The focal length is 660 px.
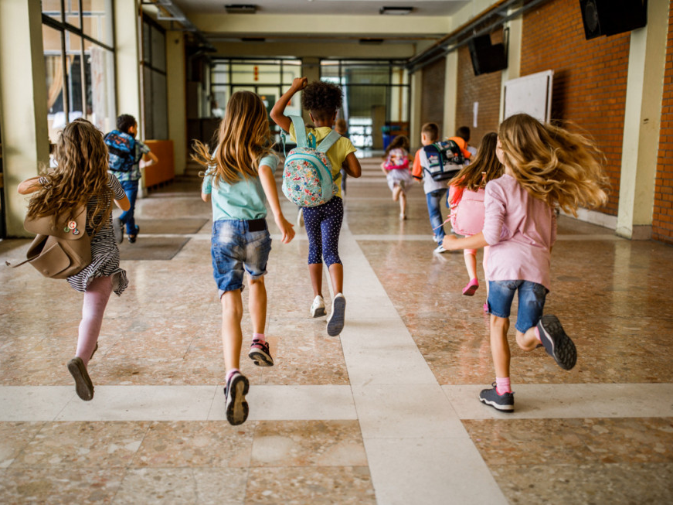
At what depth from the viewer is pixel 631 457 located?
2562 mm

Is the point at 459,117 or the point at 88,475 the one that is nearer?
the point at 88,475

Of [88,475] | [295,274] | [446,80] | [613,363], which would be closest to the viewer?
[88,475]

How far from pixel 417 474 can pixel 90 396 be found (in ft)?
5.08

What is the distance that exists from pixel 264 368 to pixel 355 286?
2.05 metres

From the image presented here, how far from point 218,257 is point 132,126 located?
4.94 meters

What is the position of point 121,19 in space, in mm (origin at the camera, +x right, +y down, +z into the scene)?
(-4239, -4589, 12870)

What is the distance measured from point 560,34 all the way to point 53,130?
26.0 feet

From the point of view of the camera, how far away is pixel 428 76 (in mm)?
21767

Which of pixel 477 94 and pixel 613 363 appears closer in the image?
pixel 613 363

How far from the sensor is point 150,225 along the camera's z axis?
919 centimetres

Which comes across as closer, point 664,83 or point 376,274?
point 376,274

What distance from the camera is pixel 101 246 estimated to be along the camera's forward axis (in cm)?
315

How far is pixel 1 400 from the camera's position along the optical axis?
305cm

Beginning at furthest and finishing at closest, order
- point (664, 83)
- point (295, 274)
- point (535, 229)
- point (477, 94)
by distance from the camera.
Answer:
1. point (477, 94)
2. point (664, 83)
3. point (295, 274)
4. point (535, 229)

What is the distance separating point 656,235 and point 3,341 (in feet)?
23.6

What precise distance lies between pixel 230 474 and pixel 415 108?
2211 centimetres

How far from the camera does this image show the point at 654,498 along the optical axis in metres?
2.27

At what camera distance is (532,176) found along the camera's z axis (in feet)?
9.26

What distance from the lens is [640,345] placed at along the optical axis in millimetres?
3989

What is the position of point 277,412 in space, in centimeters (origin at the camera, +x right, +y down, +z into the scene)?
(-27, 72, 295)

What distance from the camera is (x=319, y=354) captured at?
3770 mm

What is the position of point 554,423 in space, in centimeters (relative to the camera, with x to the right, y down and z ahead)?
(94, 74, 287)
